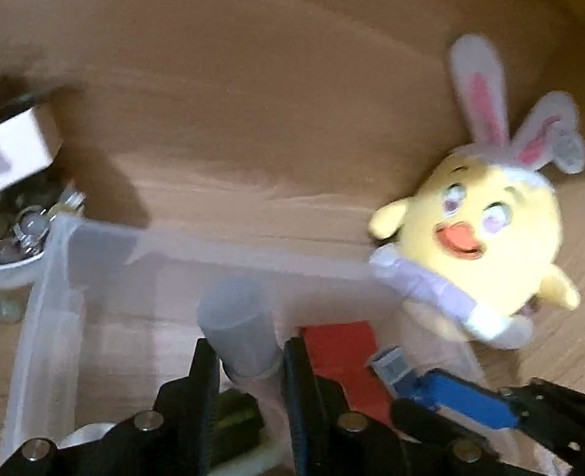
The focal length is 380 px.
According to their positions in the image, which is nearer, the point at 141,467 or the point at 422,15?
the point at 141,467

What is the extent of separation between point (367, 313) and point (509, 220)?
0.465 feet

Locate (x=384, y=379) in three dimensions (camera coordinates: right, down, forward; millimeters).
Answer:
(48, 71, 179)

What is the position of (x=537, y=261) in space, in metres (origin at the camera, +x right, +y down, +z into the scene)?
(0.212, 0.017, 0.274)

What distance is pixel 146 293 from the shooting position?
217 millimetres

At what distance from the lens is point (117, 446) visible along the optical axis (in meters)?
0.06

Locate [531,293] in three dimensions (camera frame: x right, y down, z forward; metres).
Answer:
(0.215, 0.046, 0.285)

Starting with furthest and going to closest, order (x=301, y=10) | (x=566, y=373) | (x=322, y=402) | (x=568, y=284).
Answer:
1. (x=566, y=373)
2. (x=568, y=284)
3. (x=301, y=10)
4. (x=322, y=402)

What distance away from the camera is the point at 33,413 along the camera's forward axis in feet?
0.35

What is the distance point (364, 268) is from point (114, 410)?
0.600 ft

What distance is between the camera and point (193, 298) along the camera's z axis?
23.0cm

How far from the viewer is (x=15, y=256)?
0.539 ft

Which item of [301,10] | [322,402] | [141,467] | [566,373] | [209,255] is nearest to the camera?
[141,467]

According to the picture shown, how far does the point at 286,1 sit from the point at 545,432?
30.4 centimetres

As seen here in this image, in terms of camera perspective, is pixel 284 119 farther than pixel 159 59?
Yes

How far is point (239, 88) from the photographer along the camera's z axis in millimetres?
257

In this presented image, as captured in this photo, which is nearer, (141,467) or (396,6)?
(141,467)

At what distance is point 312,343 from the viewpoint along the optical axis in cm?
24.4

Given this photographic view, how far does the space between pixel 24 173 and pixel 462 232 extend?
313 millimetres

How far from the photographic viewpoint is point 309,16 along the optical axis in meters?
0.23

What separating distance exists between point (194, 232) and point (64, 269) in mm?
155

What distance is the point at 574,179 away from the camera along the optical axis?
306mm
